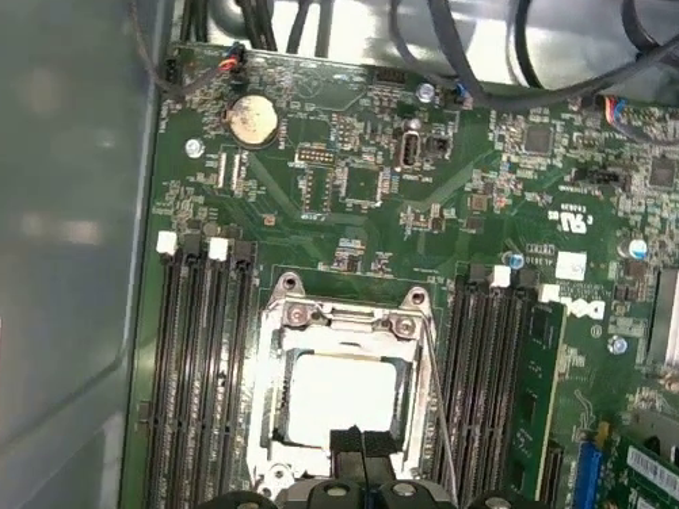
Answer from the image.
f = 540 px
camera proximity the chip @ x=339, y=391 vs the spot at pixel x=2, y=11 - The spot at pixel x=2, y=11
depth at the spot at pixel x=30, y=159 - 0.130 metres
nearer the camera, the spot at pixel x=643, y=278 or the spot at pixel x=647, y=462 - The spot at pixel x=647, y=462
